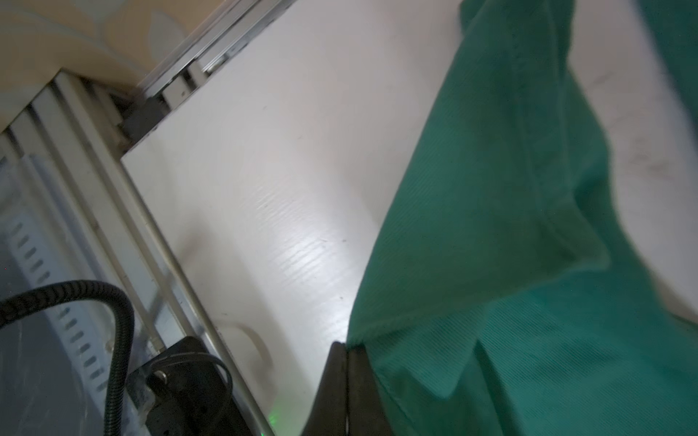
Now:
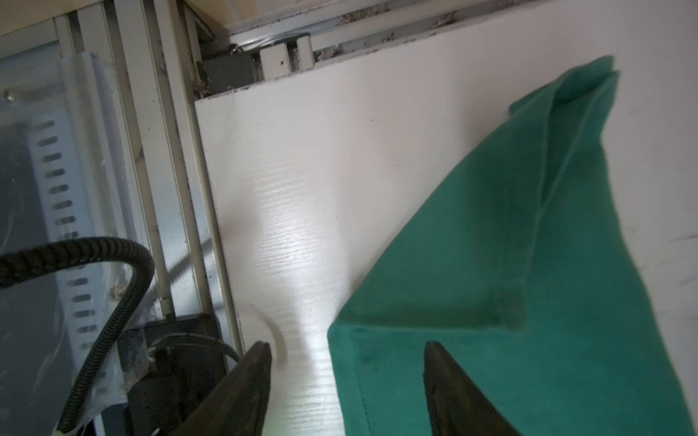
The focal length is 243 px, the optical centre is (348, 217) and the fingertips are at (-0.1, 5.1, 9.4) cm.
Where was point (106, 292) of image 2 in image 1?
[104, 348]
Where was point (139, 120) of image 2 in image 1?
[83, 193]
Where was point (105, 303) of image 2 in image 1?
[106, 357]
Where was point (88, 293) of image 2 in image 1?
[93, 355]
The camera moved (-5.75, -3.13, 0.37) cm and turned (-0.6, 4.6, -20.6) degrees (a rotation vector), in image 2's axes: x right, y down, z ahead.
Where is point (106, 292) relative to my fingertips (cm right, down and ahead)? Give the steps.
In image 1: (104, 348)
Lens distortion: small
Without the rotation = (104, 348) rotated by (0.6, -4.6, 20.6) degrees = (28, 251)
Parallax in x = 28 - 106 = -78 px
Pixels from centre = 28 - 348 = -320 px
Depth = (focal length × move right - pixels from centre × move ahead) / parallax = (243 × (-5.75) - (-320) × 0.37) / (-78) = (-1397.25 - (-118.4)) / (-78) = -1278.85 / (-78) = 16.4 cm
Right of the camera ≈ -16.4 cm
Down from the camera ≈ 4.7 cm
From the fingertips = (right, down, depth) - fingertips = (-16.4, 4.7, 16.4) - (-0.1, 5.1, 9.4) = (-16.3, -0.4, 7.0) cm
Would closing now pinch that exact spot? no
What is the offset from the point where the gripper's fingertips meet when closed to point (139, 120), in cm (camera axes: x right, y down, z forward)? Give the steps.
In image 1: (83, 193)
Lens distortion: small
Without the rotation = (83, 193) rotated by (0.6, -4.6, 20.6) degrees = (65, 83)
Parallax in x = 65 - 139 = -74 px
Pixels from centre = 65 - 348 = -283 px
Depth = (focal length × move right - pixels from centre × move ahead) / parallax = (243 × (-5.75) - (-283) × 0.37) / (-74) = (-1397.25 - (-104.71)) / (-74) = -1292.54 / (-74) = 17.5 cm
Right of the camera ≈ -15.0 cm
Down from the camera ≈ -6.5 cm
From the fingertips = (right, down, depth) - fingertips = (-15.0, -6.5, 17.5) - (-0.1, 5.1, 9.4) = (-14.9, -11.6, 8.1) cm
Would closing now pinch that exact spot? no
